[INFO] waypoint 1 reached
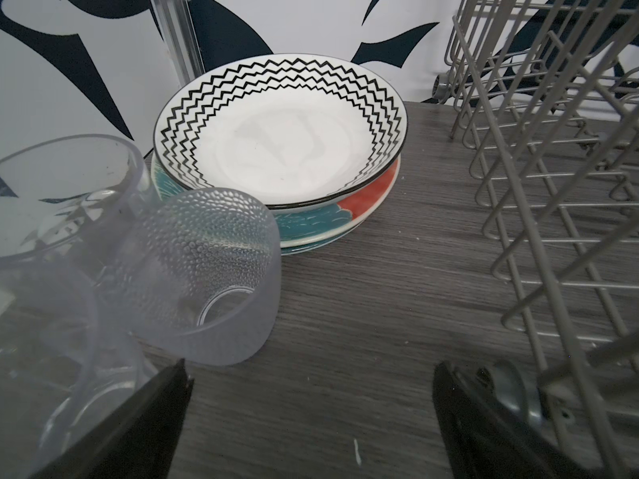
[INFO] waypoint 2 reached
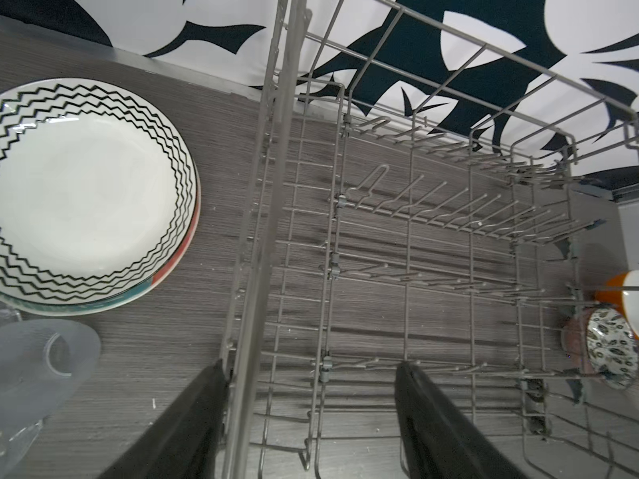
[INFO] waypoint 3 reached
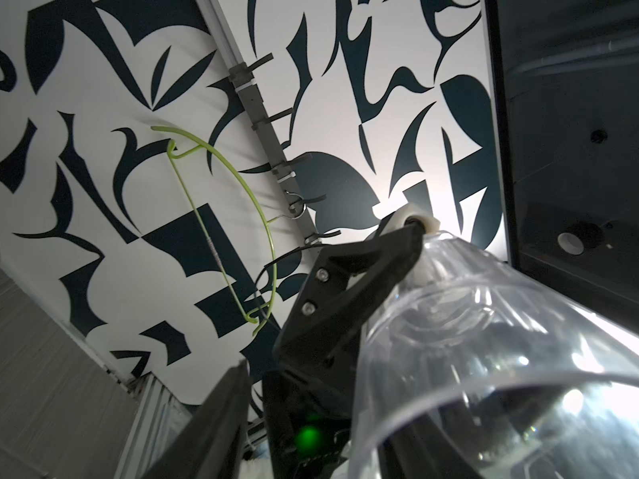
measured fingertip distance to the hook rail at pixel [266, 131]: 445 millimetres
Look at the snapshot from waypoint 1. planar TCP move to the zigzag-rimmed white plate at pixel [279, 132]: left: 25 millimetres; up: 50 millimetres
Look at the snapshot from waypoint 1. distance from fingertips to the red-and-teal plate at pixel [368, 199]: 118 millimetres
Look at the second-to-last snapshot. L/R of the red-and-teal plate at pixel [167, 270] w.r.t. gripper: left
